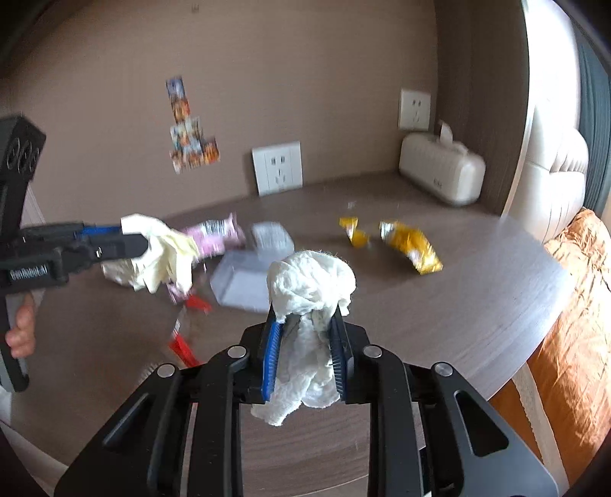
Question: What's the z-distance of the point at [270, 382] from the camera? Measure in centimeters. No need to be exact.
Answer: Roughly 7 centimetres

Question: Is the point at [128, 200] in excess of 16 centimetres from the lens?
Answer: Yep

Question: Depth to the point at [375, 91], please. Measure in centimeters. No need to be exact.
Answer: Roughly 35 centimetres

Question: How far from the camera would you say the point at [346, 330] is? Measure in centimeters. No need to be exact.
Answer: Roughly 9 centimetres

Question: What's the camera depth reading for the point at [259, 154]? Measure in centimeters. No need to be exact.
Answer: Roughly 37 centimetres

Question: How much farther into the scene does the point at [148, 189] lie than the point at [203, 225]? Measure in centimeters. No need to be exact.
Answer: Roughly 7 centimetres

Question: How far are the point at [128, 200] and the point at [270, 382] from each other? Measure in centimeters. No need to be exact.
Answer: Roughly 44 centimetres

